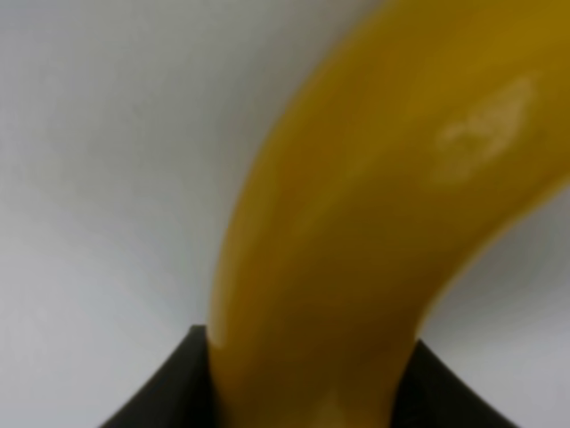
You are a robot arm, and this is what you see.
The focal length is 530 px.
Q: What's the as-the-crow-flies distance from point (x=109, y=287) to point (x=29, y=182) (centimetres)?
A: Approx. 3.0 cm.
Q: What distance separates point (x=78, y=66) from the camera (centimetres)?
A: Approx. 9.9 cm.
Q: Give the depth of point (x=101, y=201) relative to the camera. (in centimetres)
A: Approx. 11.4 cm.
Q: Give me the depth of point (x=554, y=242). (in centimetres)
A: Approx. 11.6 cm.
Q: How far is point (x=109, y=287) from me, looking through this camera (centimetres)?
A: Approx. 12.7 cm.
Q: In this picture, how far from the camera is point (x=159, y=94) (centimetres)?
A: Approx. 10.0 cm.
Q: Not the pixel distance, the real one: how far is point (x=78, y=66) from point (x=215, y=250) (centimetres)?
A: Approx. 4.6 cm.
